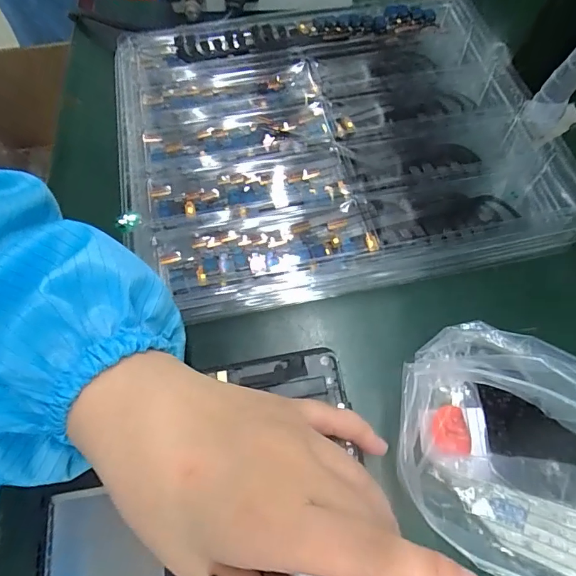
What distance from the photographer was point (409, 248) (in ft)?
0.859

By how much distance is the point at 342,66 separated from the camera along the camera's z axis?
30.8 cm

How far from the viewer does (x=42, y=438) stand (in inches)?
7.63

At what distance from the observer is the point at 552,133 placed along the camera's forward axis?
0.305 metres

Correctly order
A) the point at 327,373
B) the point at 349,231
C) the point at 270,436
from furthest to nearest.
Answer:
the point at 349,231 > the point at 327,373 > the point at 270,436

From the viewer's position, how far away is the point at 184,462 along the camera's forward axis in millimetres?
165

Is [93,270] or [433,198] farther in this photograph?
[433,198]

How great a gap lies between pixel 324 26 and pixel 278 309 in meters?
0.223

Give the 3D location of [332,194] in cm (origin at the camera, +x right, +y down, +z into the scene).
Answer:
(2.8, -5.8, 26.7)

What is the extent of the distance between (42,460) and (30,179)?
163mm

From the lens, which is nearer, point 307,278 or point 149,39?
point 307,278

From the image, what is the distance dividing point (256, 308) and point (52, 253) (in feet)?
0.380

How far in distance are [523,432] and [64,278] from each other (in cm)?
24.1

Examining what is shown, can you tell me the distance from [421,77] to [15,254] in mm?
280

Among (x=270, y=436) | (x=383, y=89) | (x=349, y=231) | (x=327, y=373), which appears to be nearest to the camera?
(x=270, y=436)

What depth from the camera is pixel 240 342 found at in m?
0.275

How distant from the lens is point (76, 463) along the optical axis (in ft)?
0.670

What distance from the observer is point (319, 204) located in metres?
0.267

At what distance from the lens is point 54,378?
17.9 centimetres

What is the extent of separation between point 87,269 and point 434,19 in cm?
31.6

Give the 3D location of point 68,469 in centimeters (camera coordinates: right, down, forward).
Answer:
(-9.7, 8.0, 20.2)

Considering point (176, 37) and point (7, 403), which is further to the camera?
point (176, 37)

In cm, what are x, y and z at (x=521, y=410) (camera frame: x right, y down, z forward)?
(12.7, 6.6, 24.1)
